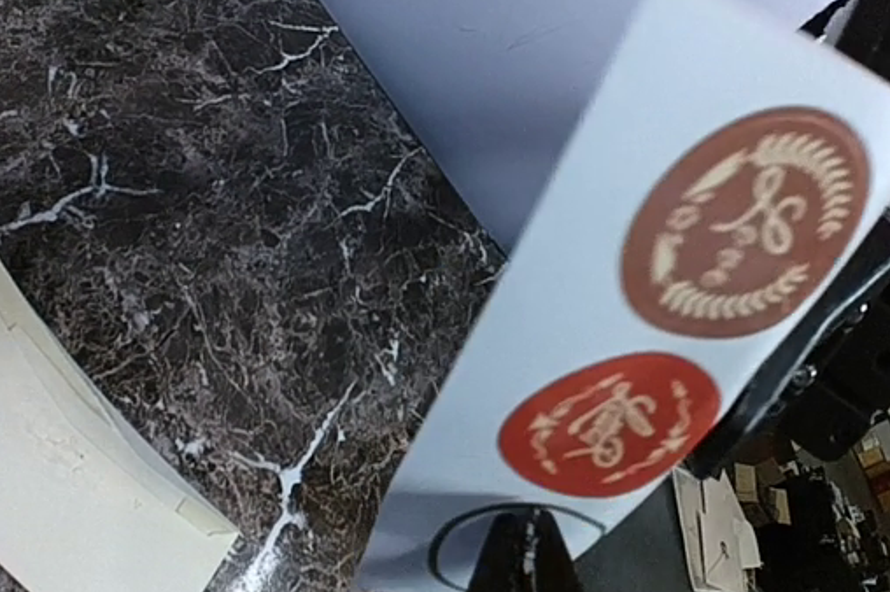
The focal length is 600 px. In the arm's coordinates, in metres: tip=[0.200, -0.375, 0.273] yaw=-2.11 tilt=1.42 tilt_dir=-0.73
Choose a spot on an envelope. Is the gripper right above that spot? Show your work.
Envelope: pixel (76, 505)
Where the gripper would land: (525, 536)
Offset right in the picture ≈ -0.025 m
Offset up in the picture ≈ 0.044 m
Picture right, in the arm's axes = (cos(yaw), sin(yaw)) = (cos(-2.11), sin(-2.11)) = (-0.513, -0.858)
Picture up, in the arm's axes = (-sin(yaw), cos(yaw)) = (0.858, -0.513)
Move = offset right × picture right + offset up × picture up = -0.025 × (-0.513, -0.858) + 0.044 × (0.858, -0.513) = (0.051, -0.001) m
Target = tip + move = (0.200, -0.375) + (0.051, -0.001) = (0.251, -0.376) m
Distance to move = √(0.051² + (-0.001)²) = 0.051 m
Lined up (within 0.02 m)? 0.051 ≥ 0.02, so no
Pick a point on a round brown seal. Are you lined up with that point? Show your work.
Round brown seal: pixel (748, 219)
Where the gripper would land: (525, 536)
Offset right in the picture ≈ -0.035 m, after correcting for the viewing angle (in raw pixels, the point is right of the landing spot)
Offset up in the picture ≈ 0.006 m
Picture right, in the arm's axes = (cos(yaw), sin(yaw)) = (cos(-2.11), sin(-2.11)) = (-0.513, -0.858)
Picture up, in the arm's axes = (-sin(yaw), cos(yaw)) = (0.858, -0.513)
Move = offset right × picture right + offset up × picture up = -0.035 × (-0.513, -0.858) + 0.006 × (0.858, -0.513) = (0.023, 0.027) m
Target = tip + move = (0.200, -0.375) + (0.023, 0.027) = (0.223, -0.348) m
Distance to move = √(0.023² + 0.027²) = 0.035 m
Lined up (within 0.02 m)? 0.035 ≥ 0.02, so no
